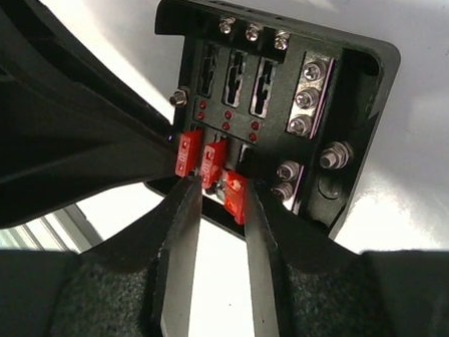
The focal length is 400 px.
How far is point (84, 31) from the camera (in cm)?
22.2
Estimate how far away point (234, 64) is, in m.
0.148
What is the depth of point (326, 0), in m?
0.150
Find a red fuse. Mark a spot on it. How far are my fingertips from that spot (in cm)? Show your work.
Where the fingertips would meet: pixel (214, 185), depth ≈ 14.9 cm
Red fuse: pixel (213, 154), depth ≈ 15.7 cm
Ahead = object depth - fingertip depth = 15.7 - 14.9 = 0.8 cm
Right of the fingertips ≈ -0.1 cm
Down from the fingertips ≈ -1.1 cm
Distance = √(ahead² + right² + down²) = √(0.8² + (-0.1)² + (-1.1)²) = 1.4 cm
